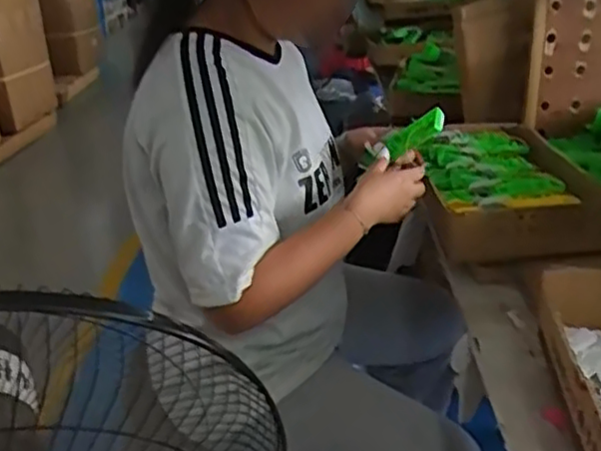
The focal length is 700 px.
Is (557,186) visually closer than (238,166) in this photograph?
No

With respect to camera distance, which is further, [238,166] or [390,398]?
[390,398]

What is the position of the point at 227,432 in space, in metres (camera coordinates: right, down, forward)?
(-0.054, 0.151, 0.511)

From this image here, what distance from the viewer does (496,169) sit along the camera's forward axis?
1090 millimetres

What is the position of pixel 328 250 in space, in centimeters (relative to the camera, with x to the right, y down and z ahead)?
(3.5, 3.1, 86.3)

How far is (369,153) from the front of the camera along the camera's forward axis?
106.6 centimetres

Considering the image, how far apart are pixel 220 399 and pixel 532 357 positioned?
16.04 inches

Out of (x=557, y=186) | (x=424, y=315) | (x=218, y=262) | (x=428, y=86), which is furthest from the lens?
(x=428, y=86)

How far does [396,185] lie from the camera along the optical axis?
93.1 centimetres

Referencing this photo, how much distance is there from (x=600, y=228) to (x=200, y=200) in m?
0.517

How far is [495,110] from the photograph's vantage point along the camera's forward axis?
1379 mm

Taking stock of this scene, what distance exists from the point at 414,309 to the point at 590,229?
0.436m

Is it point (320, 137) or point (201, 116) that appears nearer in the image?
point (201, 116)

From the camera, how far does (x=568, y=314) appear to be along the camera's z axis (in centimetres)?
74.7

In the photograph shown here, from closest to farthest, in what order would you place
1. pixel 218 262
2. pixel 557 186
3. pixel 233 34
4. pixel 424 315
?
pixel 218 262 → pixel 233 34 → pixel 557 186 → pixel 424 315

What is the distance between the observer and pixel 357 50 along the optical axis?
2.573 m

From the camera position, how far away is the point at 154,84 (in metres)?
0.860

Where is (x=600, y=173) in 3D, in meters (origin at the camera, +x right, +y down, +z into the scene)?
(0.485, -0.085, 1.124)

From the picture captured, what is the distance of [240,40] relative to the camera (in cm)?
91.9

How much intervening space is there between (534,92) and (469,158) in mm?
311

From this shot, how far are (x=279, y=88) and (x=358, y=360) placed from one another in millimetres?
533

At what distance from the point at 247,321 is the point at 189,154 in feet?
0.687

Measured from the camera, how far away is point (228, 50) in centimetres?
88.8
